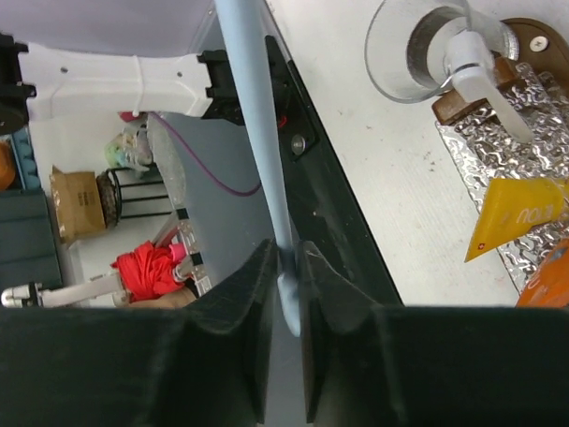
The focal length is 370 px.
Q: Sideways adjustment for the yellow tube? Reply in plain English.
A: Approximately 12.5 centimeters to the right.
Q: Forward gap along the gripper's axis between gripper tips and the yellow tube? Reply in plain English.
A: Still 4.4 centimeters.
